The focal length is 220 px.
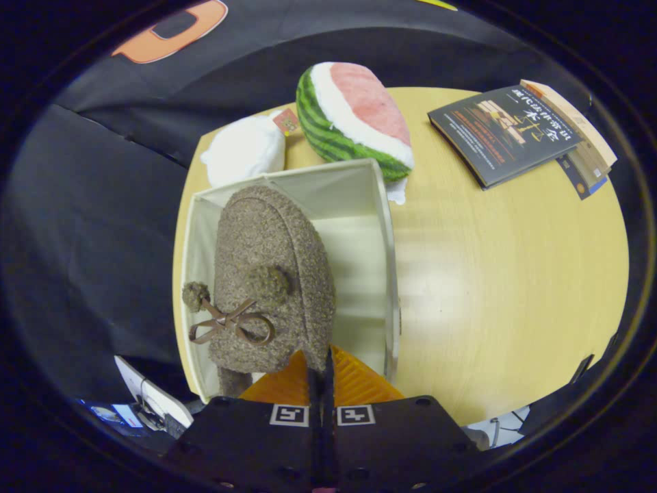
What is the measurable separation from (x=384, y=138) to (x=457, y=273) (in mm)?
227

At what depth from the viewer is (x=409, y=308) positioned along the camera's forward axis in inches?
11.15

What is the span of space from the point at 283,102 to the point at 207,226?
503 mm

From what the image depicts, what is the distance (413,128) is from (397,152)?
0.546 ft

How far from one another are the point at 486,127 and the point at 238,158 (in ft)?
1.308

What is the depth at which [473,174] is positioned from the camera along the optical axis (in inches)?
11.16

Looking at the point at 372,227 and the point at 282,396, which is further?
the point at 372,227

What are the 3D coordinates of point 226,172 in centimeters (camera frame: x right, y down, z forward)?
(-15.2, -12.9, 28.9)

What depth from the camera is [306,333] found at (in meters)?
0.118

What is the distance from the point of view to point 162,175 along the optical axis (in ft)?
2.029

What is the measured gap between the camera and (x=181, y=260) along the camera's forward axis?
0.419 meters

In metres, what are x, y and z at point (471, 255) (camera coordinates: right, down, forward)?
(0.205, 0.013, 0.270)

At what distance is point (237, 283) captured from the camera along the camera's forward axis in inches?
5.05

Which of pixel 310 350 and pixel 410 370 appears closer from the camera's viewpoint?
pixel 310 350

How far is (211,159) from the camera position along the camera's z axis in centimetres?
30.4

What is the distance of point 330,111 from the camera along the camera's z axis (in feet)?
0.731

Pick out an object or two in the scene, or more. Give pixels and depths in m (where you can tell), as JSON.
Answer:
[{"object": "book", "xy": [504, 133]}, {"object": "open cream storage box", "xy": [387, 274]}, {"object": "red tag", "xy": [286, 121], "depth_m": 0.303}, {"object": "fuzzy brown slipper", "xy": [270, 274]}, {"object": "white plush", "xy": [243, 151], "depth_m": 0.284}, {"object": "bench", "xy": [499, 287], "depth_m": 0.247}]
